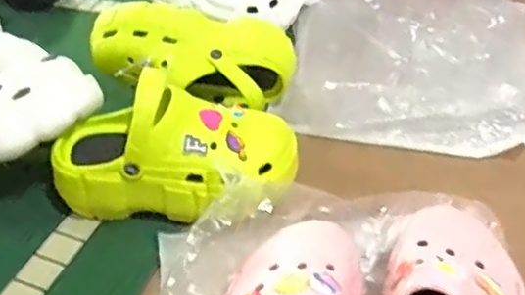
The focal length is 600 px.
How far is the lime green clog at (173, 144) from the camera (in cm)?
62.9
